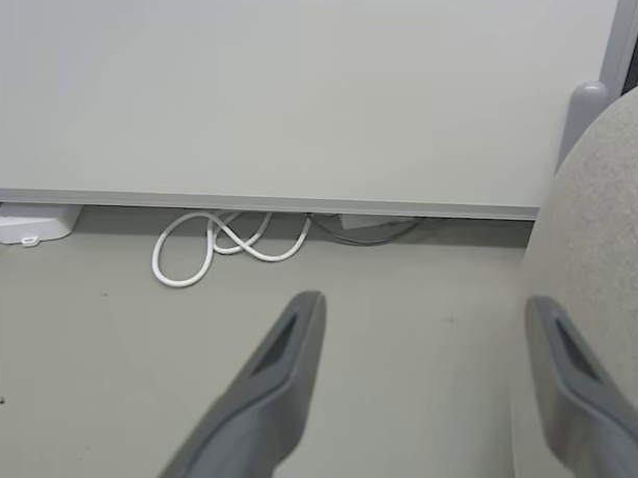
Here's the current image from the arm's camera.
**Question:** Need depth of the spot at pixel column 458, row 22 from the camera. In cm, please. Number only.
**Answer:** 51.7

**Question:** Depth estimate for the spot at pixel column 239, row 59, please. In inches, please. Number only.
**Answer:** 23.2

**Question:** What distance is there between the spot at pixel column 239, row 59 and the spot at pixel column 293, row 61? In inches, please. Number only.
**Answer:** 2.3

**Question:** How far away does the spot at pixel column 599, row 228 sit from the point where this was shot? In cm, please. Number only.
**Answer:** 22.1

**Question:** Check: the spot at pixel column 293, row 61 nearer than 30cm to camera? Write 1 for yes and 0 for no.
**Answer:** 0

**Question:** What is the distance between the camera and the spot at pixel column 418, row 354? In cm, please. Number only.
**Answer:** 55.2

